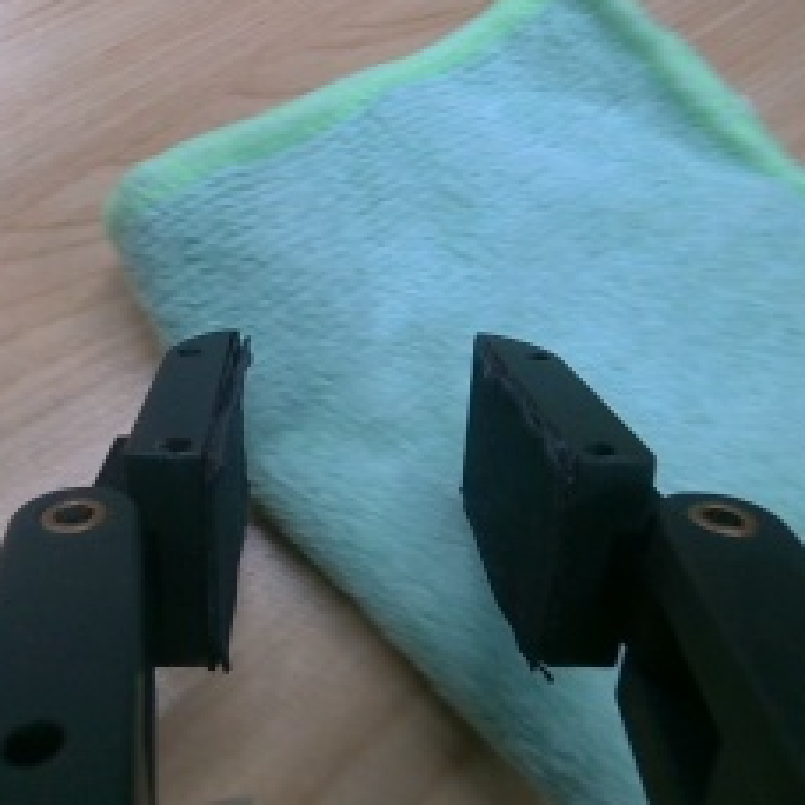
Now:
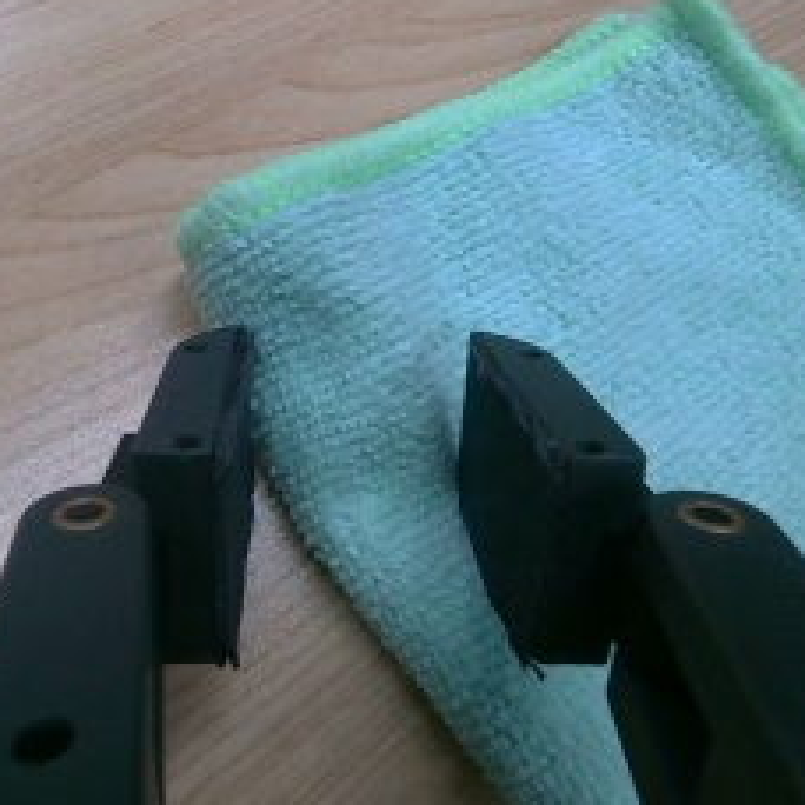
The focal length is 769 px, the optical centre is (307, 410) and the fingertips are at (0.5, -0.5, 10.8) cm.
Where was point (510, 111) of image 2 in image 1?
[405, 78]
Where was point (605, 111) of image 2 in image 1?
[500, 69]
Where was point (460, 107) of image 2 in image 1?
[357, 80]
